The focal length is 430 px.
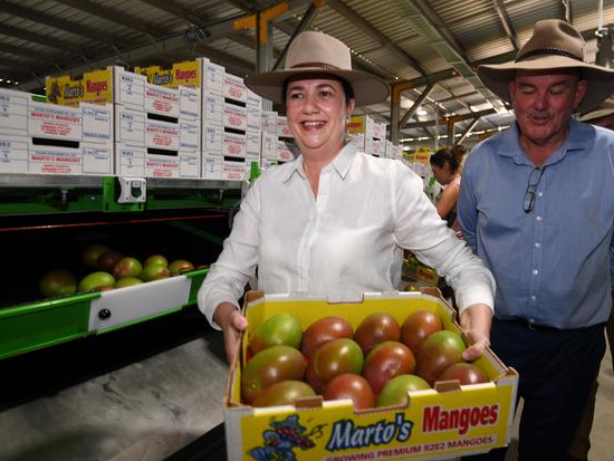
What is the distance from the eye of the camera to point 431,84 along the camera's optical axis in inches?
329

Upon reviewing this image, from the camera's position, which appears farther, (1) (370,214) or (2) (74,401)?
(2) (74,401)

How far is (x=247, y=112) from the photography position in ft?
9.86

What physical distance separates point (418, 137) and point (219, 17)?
14.6 m

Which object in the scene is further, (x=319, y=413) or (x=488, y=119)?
(x=488, y=119)

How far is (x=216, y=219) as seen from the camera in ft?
11.3

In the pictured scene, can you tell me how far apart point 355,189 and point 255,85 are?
665 millimetres

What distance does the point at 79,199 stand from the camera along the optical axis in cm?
206

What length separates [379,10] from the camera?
19.0 ft

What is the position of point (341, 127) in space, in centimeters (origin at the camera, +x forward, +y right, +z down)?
(152, 12, -36)

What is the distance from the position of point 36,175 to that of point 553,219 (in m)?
2.08

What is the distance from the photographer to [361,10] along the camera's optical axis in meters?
5.77

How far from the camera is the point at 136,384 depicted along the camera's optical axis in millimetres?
2333

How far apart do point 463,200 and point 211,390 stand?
1.69 m

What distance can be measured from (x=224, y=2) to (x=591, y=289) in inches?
204

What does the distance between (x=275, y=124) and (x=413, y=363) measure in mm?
2787

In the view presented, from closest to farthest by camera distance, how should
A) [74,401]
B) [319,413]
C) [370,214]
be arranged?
[319,413]
[370,214]
[74,401]

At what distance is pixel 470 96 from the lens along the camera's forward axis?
1171 centimetres

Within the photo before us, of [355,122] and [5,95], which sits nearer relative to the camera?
[5,95]

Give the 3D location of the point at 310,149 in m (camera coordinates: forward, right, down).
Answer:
(1.48, 0.01, -0.28)

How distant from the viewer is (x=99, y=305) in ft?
6.12

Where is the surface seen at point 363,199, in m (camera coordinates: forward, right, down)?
(1.43, 0.18, -0.10)

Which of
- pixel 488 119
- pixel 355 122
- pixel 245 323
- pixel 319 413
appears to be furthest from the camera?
pixel 488 119
